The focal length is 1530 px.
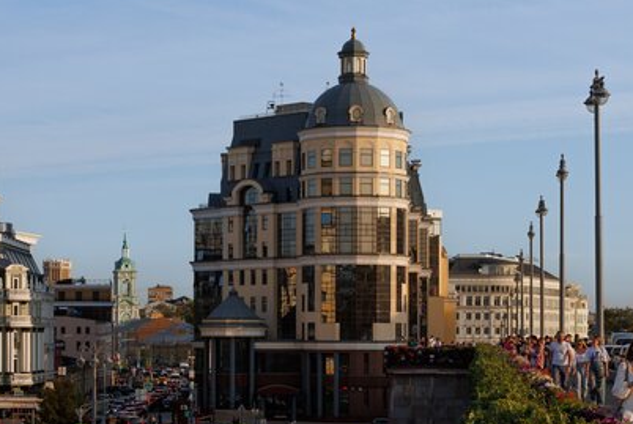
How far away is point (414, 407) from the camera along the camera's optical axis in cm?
6184

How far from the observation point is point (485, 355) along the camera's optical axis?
50.5 metres

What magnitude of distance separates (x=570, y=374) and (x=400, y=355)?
59.3ft

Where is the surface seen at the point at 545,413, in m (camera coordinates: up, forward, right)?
(-3.13, 24.11, 3.56)

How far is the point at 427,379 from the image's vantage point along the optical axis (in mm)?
61821

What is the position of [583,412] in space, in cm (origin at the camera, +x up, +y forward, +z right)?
(-363, 2822, 485)

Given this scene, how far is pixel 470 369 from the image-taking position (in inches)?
2154

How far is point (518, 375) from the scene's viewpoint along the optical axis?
37.0 meters

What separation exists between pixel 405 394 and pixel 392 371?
1.12m

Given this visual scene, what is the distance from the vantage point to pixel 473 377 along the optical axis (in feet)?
160

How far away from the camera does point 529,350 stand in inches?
2104

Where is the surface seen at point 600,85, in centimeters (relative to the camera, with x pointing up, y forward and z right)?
(376, 4576, 845)

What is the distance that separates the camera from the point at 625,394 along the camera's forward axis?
26.1 metres

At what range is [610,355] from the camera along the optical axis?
222ft
